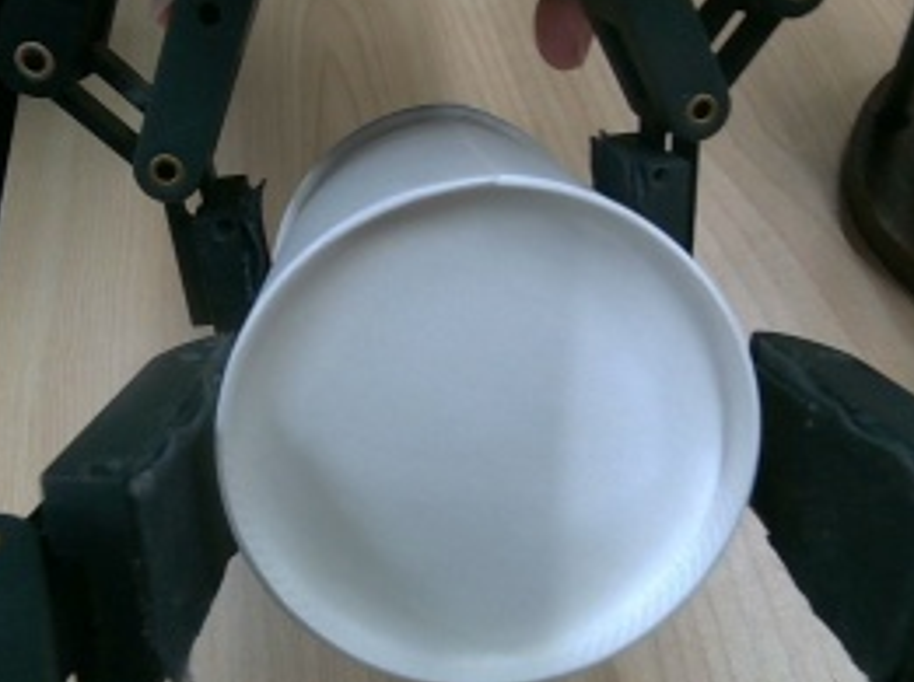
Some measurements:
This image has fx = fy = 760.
the white paper cup seen at (488, 407) grasp width:
5.3 cm
the white paper cup seen at (488, 407) range from camera:
7.7 cm
